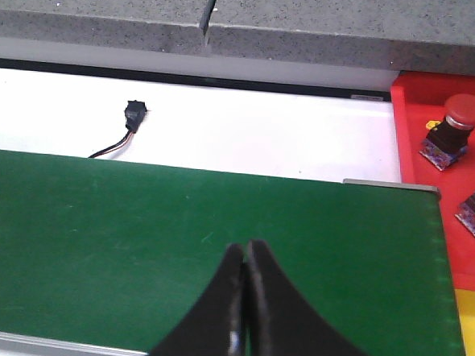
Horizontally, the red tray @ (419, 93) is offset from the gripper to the right.
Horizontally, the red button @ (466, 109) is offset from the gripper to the right.
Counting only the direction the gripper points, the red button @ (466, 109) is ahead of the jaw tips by 26 cm.
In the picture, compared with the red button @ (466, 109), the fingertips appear lower.
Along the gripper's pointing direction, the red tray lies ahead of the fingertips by 36 cm.
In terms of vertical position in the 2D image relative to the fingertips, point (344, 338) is further down.
